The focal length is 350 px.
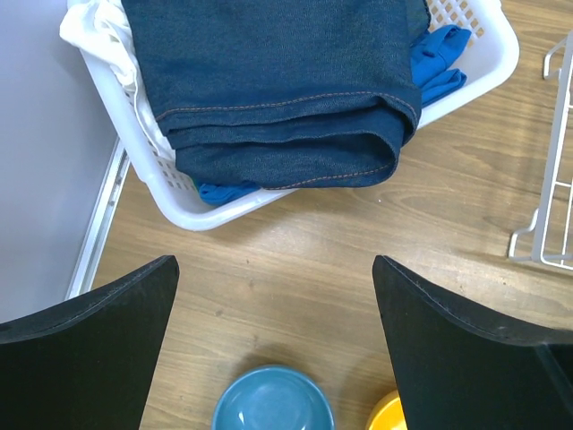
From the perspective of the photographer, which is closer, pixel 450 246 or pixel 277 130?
pixel 277 130

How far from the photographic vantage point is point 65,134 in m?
0.346

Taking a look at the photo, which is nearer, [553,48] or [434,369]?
[434,369]

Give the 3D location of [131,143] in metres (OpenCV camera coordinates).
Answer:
(-0.134, -0.064, 0.296)

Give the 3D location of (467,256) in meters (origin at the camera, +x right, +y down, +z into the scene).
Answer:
(0.201, 0.042, 0.392)

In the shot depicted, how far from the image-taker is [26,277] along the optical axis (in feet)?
1.138

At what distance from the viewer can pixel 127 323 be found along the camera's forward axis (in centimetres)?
10.4

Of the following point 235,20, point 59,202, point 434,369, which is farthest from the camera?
point 59,202

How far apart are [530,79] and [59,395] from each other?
0.524m

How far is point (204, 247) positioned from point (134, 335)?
288 millimetres

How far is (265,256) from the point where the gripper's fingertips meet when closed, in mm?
245

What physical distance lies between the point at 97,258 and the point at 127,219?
0.056 metres

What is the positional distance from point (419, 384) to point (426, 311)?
0.023m

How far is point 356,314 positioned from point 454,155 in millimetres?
216

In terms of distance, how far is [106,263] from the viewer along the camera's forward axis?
1.285 feet

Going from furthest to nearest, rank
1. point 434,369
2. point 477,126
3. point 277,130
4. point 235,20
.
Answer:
point 477,126 → point 235,20 → point 277,130 → point 434,369

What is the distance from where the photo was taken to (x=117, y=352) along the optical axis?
0.098m

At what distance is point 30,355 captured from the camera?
6.6 centimetres

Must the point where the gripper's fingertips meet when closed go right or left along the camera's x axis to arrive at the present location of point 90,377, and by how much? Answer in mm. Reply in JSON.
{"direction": "left", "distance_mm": 42}

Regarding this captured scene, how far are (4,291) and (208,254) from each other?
191mm

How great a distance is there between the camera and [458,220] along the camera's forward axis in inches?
15.62

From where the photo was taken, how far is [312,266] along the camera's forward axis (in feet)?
1.283

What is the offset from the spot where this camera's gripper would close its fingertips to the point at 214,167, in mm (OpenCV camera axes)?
(-54, -61, 135)

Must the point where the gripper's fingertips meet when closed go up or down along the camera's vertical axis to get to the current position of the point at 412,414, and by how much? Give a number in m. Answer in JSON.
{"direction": "down", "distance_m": 0.041}

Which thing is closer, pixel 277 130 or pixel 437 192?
pixel 277 130

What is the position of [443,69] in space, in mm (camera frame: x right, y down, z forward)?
(146, -142, 329)

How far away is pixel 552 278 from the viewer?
15.33 inches
